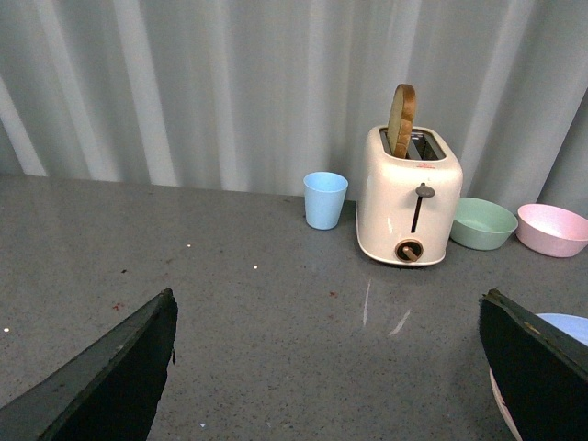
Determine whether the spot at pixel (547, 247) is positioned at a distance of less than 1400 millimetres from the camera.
Yes.
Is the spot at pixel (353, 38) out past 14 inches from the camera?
Yes.
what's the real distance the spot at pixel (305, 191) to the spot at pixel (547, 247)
Just about 40.4 centimetres.
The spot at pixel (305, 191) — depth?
About 63.3 centimetres.
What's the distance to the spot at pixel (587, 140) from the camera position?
62.6 centimetres from the camera.
